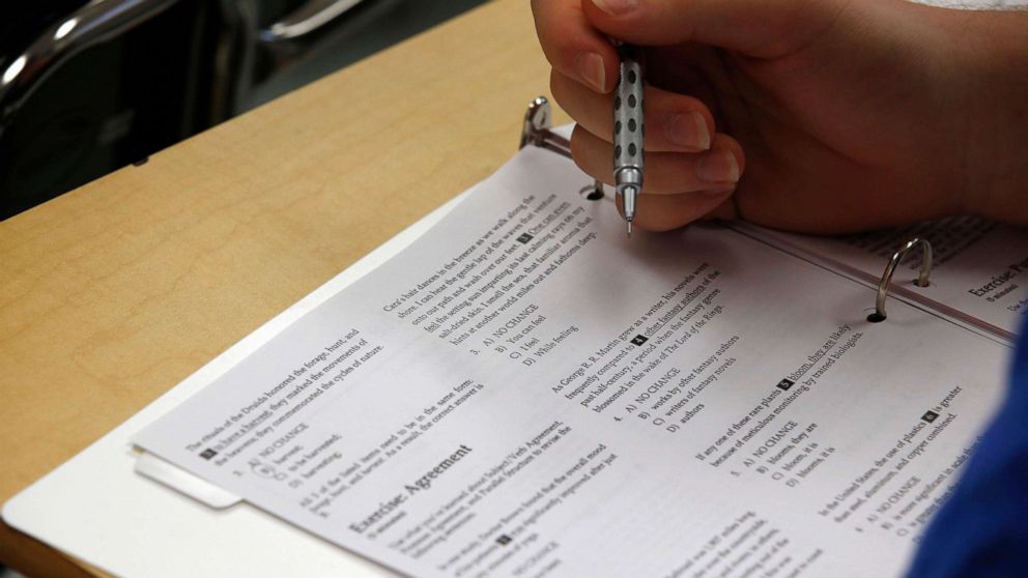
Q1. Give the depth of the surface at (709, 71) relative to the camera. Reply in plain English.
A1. The distance between the lens and the surface at (709, 71) is 0.552 metres.

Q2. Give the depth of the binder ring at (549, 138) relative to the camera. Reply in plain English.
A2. The distance between the lens and the binder ring at (549, 138) is 0.567 metres.

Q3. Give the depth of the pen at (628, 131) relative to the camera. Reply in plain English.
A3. The distance between the lens and the pen at (628, 131) is 0.504 metres.

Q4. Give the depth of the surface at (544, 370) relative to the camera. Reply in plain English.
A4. The distance between the lens and the surface at (544, 370) is 0.479 metres.

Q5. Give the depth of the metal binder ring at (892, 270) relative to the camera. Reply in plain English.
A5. The distance between the lens and the metal binder ring at (892, 270) is 0.501 metres.

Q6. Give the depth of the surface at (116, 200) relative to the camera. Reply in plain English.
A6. The distance between the lens and the surface at (116, 200) is 0.546 metres.

